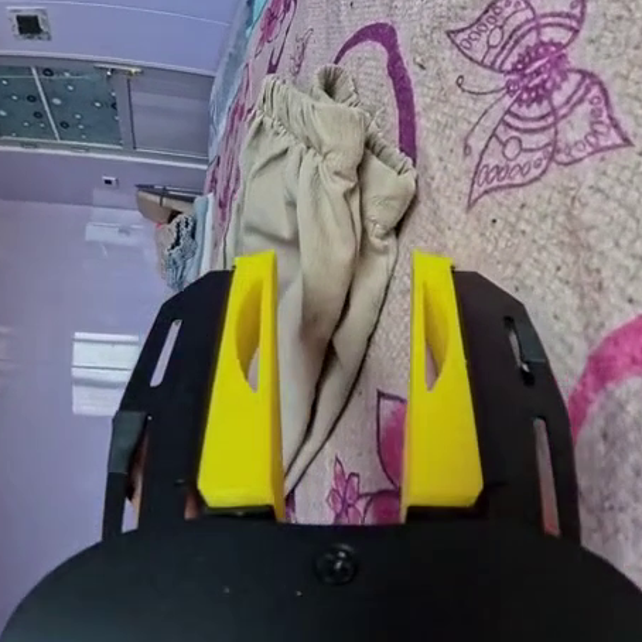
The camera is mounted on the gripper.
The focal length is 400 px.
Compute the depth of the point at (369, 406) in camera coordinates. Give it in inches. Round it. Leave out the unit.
9
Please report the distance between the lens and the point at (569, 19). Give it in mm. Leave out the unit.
88
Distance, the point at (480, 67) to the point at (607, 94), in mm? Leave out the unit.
64
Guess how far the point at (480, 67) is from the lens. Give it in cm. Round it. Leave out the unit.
13
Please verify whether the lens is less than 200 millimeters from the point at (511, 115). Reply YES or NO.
YES
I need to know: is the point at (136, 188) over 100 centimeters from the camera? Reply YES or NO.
YES
